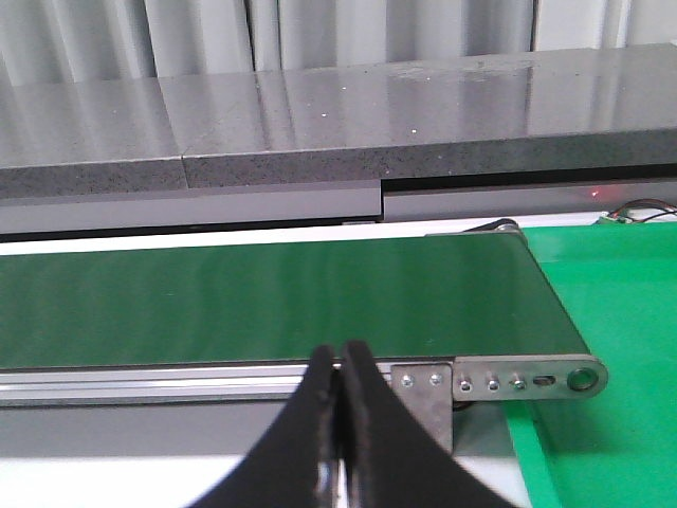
Which sits in front relative to the camera, pixel (438, 308) or pixel (90, 228)?
pixel (438, 308)
Estimate how far from the lens pixel (378, 173) is. [m]
0.579 m
Estimate how far from the lens pixel (323, 176) is. [m]
0.582 m
Estimate the distance from the camera to pixel (592, 376). [m]
0.280 m
